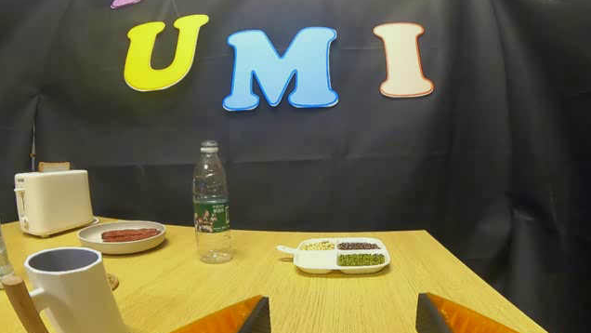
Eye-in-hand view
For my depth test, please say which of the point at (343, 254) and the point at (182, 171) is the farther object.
point at (182, 171)
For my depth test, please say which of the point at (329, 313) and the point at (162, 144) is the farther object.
point at (162, 144)
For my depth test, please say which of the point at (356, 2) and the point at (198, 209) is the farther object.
point at (356, 2)
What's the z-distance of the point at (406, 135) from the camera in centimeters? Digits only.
81.6
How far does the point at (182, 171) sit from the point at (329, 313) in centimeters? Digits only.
71.4
